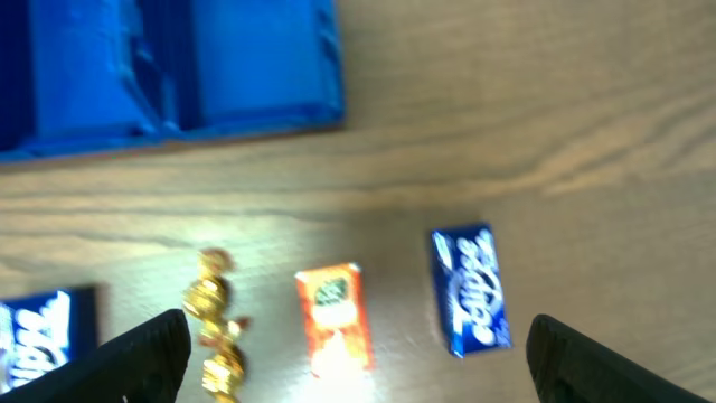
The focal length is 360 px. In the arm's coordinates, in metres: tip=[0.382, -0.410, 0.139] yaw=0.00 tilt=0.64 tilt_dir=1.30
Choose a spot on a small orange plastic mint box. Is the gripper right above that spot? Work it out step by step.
Small orange plastic mint box: at (329, 284)
Going straight down, the gripper lands at: (324, 291)
Offset right in the picture ≈ 0.003 m
Offset up in the picture ≈ 0.004 m
Picture right, in the arm's axes = (cos(yaw), sin(yaw)) = (cos(0.00), sin(0.00)) = (1.000, 0.000)
Picture up, in the arm's axes = (-sin(yaw), cos(yaw)) = (0.000, 1.000)
Move = offset right × picture right + offset up × picture up = 0.003 × (1.000, 0.000) + 0.004 × (0.000, 1.000) = (0.003, 0.004) m
Goal = tip + move = (0.382, -0.410) + (0.003, 0.004) = (0.385, -0.406) m
Distance to move = √(0.003² + 0.004²) = 0.005 m
Lined up (within 0.02 m)? 0.005 < 0.02, so yes
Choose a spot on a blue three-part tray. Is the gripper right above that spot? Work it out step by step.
Blue three-part tray: at (132, 73)
Going straight down, the gripper lands at: (324, 291)
Offset right in the picture ≈ -0.095 m
Offset up in the picture ≈ 0.103 m
Picture right, in the arm's axes = (cos(yaw), sin(yaw)) = (cos(0.00), sin(0.00)) = (1.000, 0.000)
Picture up, in the arm's axes = (-sin(yaw), cos(yaw)) = (0.000, 1.000)
Move = offset right × picture right + offset up × picture up = -0.095 × (1.000, 0.000) + 0.103 × (0.000, 1.000) = (-0.095, 0.103) m
Goal = tip + move = (0.382, -0.410) + (-0.095, 0.103) = (0.287, -0.307) m
Distance to move = √((-0.095)² + 0.103²) = 0.140 m
Lined up (within 0.02 m)? 0.140 ≥ 0.02, so no
